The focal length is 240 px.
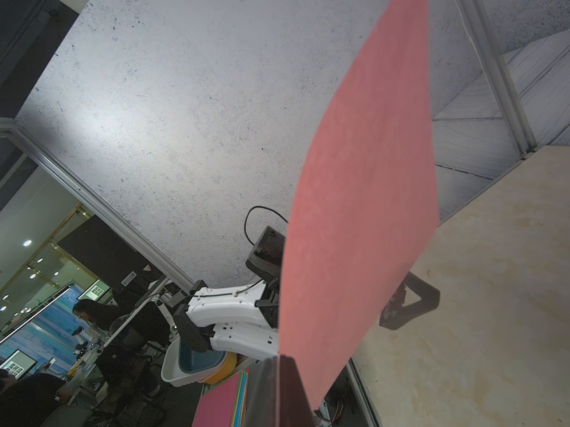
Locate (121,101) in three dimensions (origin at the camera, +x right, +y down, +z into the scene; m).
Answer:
(-0.392, -0.249, 0.580)

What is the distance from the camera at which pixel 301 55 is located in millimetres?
597

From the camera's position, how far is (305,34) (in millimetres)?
587

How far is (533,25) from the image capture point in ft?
1.815

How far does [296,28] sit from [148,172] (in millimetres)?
495

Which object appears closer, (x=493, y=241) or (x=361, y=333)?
(x=361, y=333)

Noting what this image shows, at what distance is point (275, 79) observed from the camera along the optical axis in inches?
23.81

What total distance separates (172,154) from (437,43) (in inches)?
28.45

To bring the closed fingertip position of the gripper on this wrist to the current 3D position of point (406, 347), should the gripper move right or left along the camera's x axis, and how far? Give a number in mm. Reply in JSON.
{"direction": "right", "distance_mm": 258}

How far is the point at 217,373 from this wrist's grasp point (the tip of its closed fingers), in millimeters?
827

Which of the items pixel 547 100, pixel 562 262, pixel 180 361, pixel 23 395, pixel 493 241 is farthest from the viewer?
pixel 23 395

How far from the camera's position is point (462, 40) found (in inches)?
25.01

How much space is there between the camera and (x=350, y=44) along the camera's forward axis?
604 millimetres

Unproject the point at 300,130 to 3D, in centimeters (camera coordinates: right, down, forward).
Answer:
(3.9, -20.1, 64.5)

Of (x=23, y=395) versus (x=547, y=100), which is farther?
(x=23, y=395)

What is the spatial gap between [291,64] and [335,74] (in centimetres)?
11.3

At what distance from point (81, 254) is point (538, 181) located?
1.241 metres

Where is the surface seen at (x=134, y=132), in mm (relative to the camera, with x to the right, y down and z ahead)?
(-378, -187, 602)

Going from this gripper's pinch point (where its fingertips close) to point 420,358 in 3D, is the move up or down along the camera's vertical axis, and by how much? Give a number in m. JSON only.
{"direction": "down", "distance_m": 0.213}

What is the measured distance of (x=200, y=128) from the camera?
0.616 metres

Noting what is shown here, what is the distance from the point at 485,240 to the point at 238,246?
629 mm

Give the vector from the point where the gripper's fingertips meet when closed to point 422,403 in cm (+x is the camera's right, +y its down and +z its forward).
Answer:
(24.3, 25.8, 31.7)

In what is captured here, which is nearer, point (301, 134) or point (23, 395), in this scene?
point (301, 134)

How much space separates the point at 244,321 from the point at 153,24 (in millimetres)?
626

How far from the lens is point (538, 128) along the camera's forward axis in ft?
2.160

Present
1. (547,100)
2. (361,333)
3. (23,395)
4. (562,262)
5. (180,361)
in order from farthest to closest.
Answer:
1. (23,395)
2. (180,361)
3. (547,100)
4. (562,262)
5. (361,333)

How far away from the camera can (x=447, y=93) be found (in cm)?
66.9
